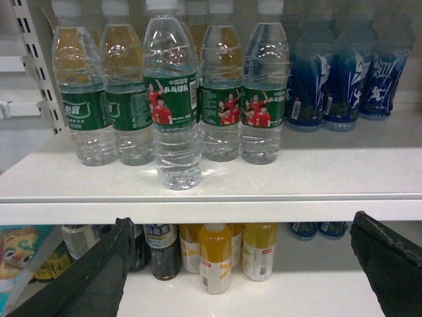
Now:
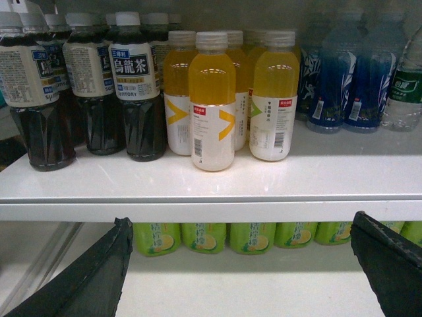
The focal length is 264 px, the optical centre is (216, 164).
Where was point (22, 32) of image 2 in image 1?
hidden
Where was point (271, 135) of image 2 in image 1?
[258, 268]
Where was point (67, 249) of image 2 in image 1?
out of view
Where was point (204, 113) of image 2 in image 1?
[210, 266]
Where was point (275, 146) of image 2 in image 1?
[261, 274]
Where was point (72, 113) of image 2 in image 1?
hidden
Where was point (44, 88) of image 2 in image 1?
hidden
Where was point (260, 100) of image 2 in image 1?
[250, 247]
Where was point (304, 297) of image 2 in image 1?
out of view
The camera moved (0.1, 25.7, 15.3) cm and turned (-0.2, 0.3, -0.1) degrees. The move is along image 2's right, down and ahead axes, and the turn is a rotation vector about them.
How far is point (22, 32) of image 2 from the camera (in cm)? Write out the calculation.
In image 1: hidden, so can't triangulate
Estimated depth ≈ 33.4 cm
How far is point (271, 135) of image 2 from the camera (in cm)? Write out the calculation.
In image 1: (258, 268)
Lens distortion: small
With the camera's turn undone = (258, 268) rotated by (0.2, -0.3, 0.1) degrees = (256, 267)
Parallax in y = 267 - 135 = 132 px
Pixels from centre = 267 - 164 = 103 px
Depth = (focal length · move down - pixels from centre · move ahead) / parallax = (264 · 25.7 - 103 · 15.3) / 132 = (6784.8 - 1575.9) / 132 = 5208.9 / 132 = 39.5 cm
